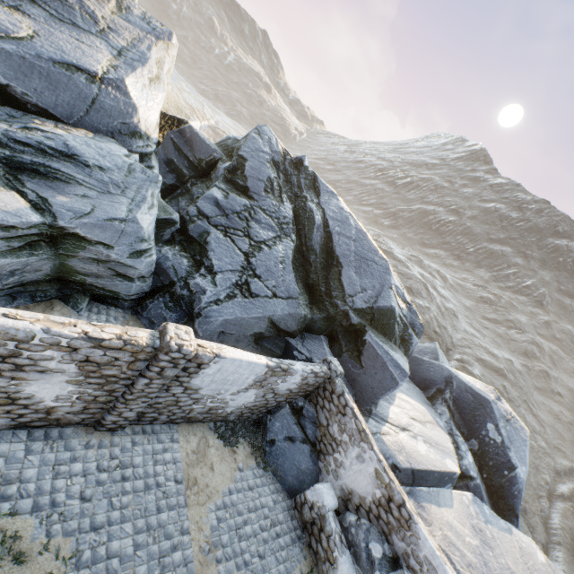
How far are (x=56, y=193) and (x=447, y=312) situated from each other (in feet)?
145

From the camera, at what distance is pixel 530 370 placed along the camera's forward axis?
4103 centimetres

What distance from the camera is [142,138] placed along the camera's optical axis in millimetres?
11539

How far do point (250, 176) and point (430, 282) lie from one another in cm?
3951

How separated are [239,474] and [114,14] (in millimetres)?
18572

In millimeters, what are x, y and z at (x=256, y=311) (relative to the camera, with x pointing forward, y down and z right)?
(9836, 845, -1030)

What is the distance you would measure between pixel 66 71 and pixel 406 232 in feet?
236

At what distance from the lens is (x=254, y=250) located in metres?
11.1

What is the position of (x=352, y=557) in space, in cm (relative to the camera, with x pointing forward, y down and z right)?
(777, 732, 178)

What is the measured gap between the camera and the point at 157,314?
9.69m

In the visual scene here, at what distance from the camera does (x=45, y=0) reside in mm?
10211

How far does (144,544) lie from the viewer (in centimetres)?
582

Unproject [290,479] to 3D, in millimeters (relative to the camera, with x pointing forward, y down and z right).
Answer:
(9164, 6143, 100)

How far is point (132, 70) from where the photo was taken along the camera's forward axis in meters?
11.0

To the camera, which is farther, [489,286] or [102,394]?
[489,286]

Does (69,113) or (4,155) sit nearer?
(4,155)

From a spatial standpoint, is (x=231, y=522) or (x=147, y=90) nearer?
(x=231, y=522)

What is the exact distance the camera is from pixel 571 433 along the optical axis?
1364 inches

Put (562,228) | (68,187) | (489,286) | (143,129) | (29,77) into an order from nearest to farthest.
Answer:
(68,187) < (29,77) < (143,129) < (489,286) < (562,228)

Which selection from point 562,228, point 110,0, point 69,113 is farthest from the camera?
point 562,228

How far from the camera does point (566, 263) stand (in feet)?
225

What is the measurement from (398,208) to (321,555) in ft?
255

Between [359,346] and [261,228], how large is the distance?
6.43 metres
